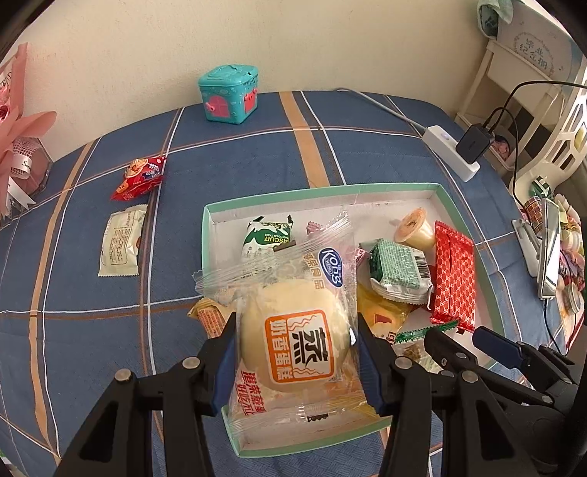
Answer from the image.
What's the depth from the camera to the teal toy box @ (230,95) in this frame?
29.6 centimeters.
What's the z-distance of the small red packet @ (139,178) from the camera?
22.9 centimeters.
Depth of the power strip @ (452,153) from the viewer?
32.1 centimeters.
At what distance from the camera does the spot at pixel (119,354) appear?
17.0 centimeters.
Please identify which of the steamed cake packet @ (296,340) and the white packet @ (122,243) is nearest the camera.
The steamed cake packet.
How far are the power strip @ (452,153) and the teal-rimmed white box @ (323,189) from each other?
27.1 centimeters.
